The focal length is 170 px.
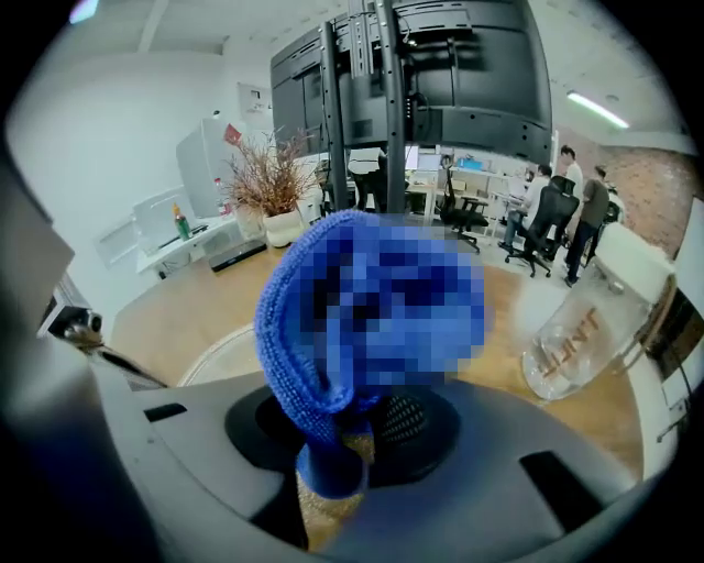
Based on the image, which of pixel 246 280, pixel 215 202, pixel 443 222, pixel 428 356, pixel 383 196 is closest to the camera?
pixel 428 356

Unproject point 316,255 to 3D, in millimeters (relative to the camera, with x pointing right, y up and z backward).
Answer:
(-13, 9, -63)

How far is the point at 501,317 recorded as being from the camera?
0.174 meters

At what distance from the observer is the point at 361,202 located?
5.560ft

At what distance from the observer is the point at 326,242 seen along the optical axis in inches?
2.51

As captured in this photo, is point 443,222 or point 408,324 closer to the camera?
point 408,324

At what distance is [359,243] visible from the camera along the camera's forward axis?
0.065m

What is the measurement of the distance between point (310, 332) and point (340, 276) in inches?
1.02

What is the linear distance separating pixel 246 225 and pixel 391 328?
0.522 meters

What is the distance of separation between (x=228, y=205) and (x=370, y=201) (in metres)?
1.324

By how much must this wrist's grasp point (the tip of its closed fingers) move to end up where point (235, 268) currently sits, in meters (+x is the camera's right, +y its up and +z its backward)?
(-0.247, 0.075, -0.221)

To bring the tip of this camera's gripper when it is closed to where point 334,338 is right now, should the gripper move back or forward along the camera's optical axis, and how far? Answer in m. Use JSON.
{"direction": "back", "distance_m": 0.040}

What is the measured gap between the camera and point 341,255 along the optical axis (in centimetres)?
6.5

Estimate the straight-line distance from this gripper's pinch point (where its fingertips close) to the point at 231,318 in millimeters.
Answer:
193

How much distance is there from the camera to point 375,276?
66 mm

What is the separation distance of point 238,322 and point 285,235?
0.249m

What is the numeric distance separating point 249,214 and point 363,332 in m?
0.504

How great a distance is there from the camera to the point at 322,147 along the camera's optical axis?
22.45 inches

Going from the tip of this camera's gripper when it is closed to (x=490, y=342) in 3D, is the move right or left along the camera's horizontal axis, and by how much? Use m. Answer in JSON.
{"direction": "right", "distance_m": 0.167}

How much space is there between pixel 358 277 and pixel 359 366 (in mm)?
38

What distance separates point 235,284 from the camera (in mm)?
279

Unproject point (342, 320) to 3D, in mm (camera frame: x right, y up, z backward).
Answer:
(-3, -17, -67)

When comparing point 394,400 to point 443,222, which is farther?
point 443,222

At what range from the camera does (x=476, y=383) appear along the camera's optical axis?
11.8cm

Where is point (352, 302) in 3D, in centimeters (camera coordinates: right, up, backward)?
(0.1, -1.0, -6.7)

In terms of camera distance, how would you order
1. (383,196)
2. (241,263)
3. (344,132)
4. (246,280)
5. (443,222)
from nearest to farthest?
(246,280), (241,263), (344,132), (383,196), (443,222)
